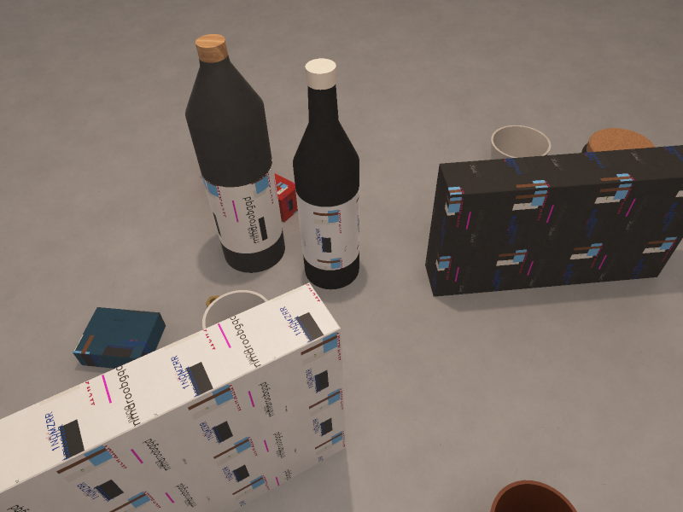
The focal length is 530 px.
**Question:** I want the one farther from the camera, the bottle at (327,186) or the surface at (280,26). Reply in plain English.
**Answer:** The surface at (280,26) is deeper.

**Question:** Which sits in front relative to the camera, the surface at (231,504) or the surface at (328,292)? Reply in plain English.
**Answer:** The surface at (231,504), by the look of it.

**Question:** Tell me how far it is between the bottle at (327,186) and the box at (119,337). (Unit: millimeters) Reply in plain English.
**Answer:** Roughly 310 mm.

